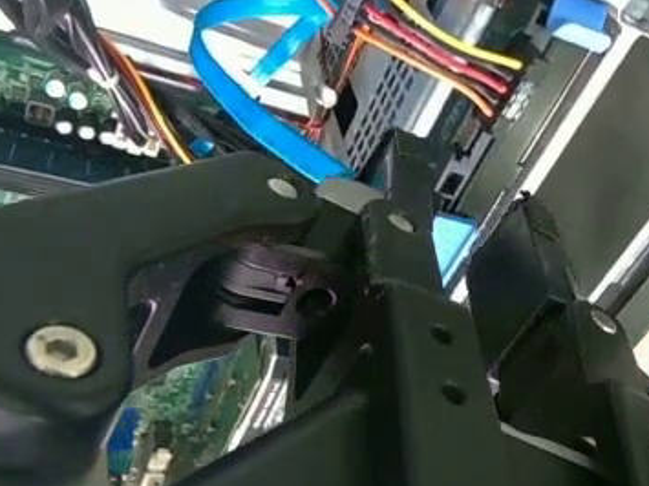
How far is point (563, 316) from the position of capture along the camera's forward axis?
0.388 ft

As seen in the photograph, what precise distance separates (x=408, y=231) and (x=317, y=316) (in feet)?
0.067

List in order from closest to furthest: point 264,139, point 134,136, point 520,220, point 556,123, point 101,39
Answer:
point 520,220, point 264,139, point 556,123, point 101,39, point 134,136

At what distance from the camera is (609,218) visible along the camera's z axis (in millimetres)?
253

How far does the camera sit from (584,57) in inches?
7.62

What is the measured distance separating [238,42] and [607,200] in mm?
181

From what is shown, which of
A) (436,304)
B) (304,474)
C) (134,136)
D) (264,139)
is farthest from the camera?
(134,136)

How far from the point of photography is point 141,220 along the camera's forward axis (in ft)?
0.298

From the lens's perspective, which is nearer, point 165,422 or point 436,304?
point 436,304

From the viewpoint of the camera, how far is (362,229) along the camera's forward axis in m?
0.116

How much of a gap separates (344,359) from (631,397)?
4.0 cm

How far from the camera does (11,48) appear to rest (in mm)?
313

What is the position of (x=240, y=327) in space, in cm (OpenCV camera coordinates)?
(-1.3, 1.3, 11.5)

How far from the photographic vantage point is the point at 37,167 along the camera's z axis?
12.59 inches

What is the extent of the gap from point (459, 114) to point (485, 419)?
0.141m

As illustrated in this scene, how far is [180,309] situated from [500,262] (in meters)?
0.067

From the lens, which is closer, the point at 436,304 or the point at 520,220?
the point at 436,304

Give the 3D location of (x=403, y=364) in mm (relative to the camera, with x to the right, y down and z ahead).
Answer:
(9, 14, 81)

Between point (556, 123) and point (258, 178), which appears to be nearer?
point (258, 178)

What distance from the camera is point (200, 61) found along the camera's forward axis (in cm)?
18.5

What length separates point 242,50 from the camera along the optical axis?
0.342 meters

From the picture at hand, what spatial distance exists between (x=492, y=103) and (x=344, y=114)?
3.59 inches

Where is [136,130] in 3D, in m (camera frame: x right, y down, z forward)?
(-0.071, -0.043, 0.287)
